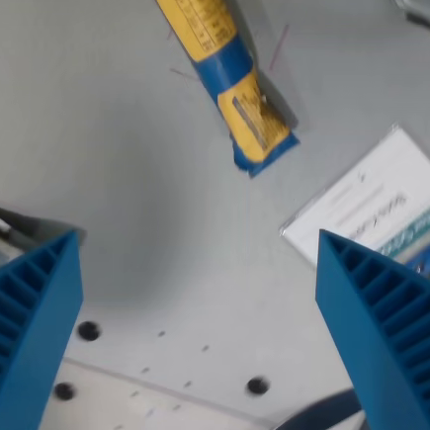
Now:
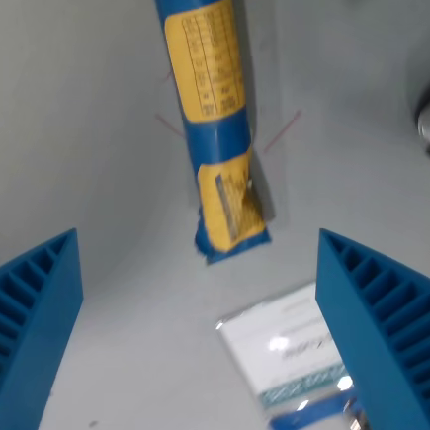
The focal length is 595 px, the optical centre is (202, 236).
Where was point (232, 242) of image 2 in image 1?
[265, 151]
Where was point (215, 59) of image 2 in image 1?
[199, 2]
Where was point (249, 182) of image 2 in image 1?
[263, 97]
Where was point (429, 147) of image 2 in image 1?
[408, 14]
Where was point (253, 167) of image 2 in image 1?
[263, 84]
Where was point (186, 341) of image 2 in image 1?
[258, 254]
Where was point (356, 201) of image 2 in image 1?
[363, 84]
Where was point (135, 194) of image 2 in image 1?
[176, 141]
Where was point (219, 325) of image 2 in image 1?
[283, 232]
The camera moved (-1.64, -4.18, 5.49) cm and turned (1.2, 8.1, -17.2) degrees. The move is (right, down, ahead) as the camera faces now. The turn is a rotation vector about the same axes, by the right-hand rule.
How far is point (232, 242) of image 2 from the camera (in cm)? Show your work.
Match in image 1: (265, 151)
Lens distortion: small
With the camera's turn undone = (265, 151) rotated by (-1.2, -8.1, 17.2) degrees = (202, 174)
Parallax in y = 174 − 242 = -68 px
Pixels from centre = 174 − 236 = -62 px
Depth = (focal length × move down − pixels from centre × move ahead) ÷ parallax = (595 × (-4.18) − (-62) × 5.49) ÷ (-68) = (-2487.1 − (-340.38)) ÷ (-68) = -2146.72 ÷ (-68) = 31.6 cm
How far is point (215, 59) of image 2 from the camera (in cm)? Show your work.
Match in image 1: (199, 2)
Lens distortion: small
With the camera's turn undone = (199, 2) rotated by (-1.2, -8.1, 17.2) degrees = (183, 13)
Parallax in y = 13 − 59 = -46 px
Pixels from centre = 13 − 236 = -223 px
Depth = (focal length × move down − pixels from centre × move ahead) ÷ parallax = (595 × (-4.18) − (-223) × 5.49) ÷ (-46) = (-2487.1 − (-1224.27)) ÷ (-46) = -1262.83 ÷ (-46) = 27.5 cm
